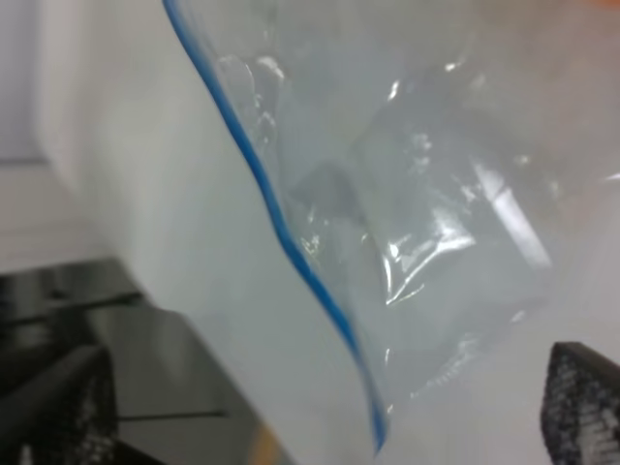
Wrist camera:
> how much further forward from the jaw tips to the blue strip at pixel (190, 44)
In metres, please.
0.321 metres
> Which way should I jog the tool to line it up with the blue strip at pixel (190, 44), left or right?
left
